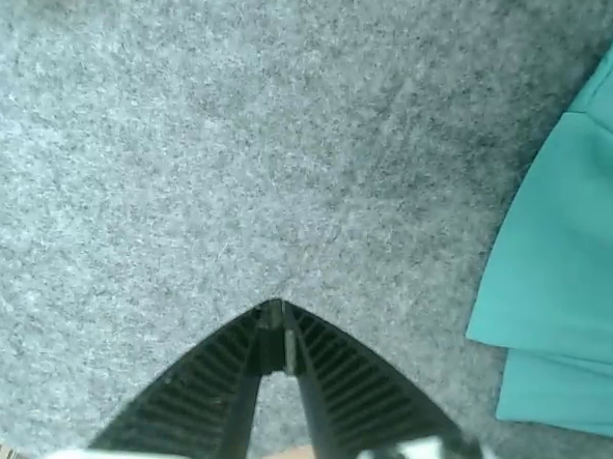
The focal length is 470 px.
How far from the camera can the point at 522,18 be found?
178mm

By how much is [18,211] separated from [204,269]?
84 mm

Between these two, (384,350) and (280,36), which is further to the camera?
(384,350)

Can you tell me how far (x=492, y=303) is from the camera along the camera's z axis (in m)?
0.209

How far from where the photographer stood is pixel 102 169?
0.656 ft

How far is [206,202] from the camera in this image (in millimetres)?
201

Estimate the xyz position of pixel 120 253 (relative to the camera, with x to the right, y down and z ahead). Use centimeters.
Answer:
(-8.2, 1.1, 20.9)

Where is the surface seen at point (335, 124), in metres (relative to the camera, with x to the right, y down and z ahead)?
(0.012, -0.043, 0.191)

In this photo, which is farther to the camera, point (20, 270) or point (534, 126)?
point (20, 270)

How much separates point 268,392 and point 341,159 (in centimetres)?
11.5

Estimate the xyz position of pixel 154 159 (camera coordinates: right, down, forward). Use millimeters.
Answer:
(-64, -30, 198)

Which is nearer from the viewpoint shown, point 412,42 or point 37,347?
point 412,42

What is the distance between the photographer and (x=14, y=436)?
0.235 m

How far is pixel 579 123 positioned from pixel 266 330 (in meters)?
0.154

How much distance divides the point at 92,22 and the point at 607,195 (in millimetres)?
219

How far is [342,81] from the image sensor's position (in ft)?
0.614

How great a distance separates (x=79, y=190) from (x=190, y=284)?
0.062 m

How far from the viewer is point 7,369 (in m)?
0.226

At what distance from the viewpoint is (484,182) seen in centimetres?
19.5

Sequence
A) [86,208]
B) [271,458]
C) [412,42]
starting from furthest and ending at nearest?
[271,458] → [86,208] → [412,42]

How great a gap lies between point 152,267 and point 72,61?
90 mm

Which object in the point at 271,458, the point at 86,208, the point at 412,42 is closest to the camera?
the point at 412,42

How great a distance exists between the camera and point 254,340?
0.373 feet
